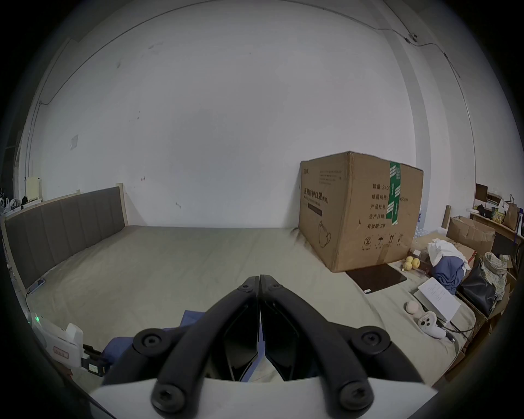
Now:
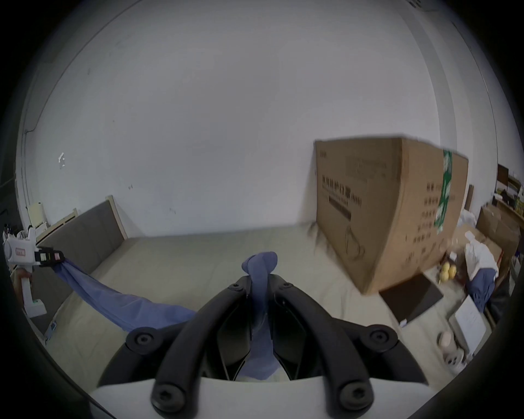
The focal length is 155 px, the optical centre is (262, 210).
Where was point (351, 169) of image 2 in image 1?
[322, 179]
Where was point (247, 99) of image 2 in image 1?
[254, 124]
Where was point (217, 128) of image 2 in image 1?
[228, 143]
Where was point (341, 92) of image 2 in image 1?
[327, 126]
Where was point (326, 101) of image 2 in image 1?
[314, 133]
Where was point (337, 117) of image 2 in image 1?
[322, 146]
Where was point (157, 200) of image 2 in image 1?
[166, 193]
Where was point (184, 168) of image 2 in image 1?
[196, 170]
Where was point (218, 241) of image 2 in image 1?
[215, 233]
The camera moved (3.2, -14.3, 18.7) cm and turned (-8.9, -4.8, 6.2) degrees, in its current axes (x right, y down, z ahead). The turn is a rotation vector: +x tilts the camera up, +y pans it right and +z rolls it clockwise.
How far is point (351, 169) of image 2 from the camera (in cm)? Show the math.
Same point in image 1: (322, 179)
Lens distortion: too large to triangulate
Depth by eye ≈ 40.3 cm
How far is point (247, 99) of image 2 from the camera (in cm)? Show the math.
Same point in image 1: (254, 124)
Lens distortion: too large to triangulate
Depth by eye ≈ 69.0 cm
